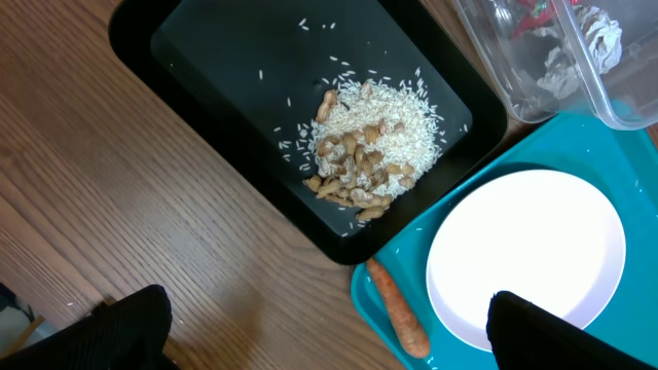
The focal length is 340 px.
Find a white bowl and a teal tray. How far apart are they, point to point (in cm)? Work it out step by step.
White bowl: pixel (531, 241), depth ≈ 32.2 cm
Teal tray: pixel (574, 147), depth ≈ 30.3 cm
Difference in the image plane ≈ 9.3 cm
Depth difference = 32.2 - 30.3 = 1.9 cm
Total distance = √(difference in the image plane² + depth difference²) = √(9.3² + 1.9²) = 9.5 cm
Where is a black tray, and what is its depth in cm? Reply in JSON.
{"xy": [195, 45], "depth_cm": 27.6}
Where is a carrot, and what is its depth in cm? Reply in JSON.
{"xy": [412, 337], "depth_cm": 31.5}
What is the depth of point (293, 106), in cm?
28.9
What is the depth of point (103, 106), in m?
0.288
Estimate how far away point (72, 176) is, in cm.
30.1
